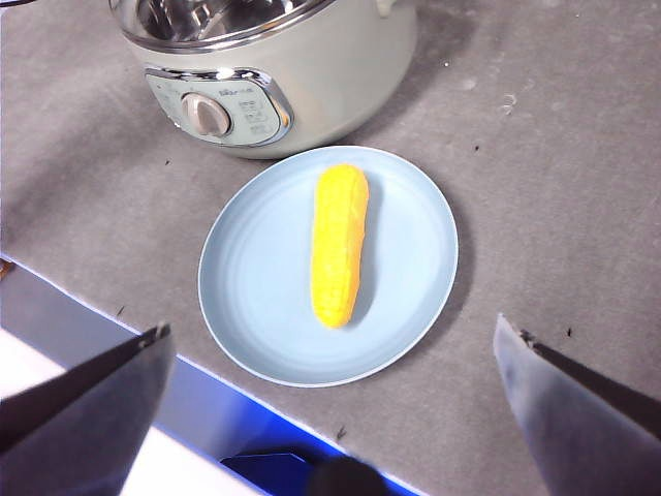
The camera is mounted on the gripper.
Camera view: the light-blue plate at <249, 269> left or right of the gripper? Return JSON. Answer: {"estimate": "left"}
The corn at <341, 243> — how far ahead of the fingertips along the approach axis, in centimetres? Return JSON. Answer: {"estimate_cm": 20.2}
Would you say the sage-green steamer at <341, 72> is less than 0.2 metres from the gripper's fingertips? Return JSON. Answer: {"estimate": false}
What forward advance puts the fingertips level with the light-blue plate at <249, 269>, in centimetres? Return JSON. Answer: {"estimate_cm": 23.8}
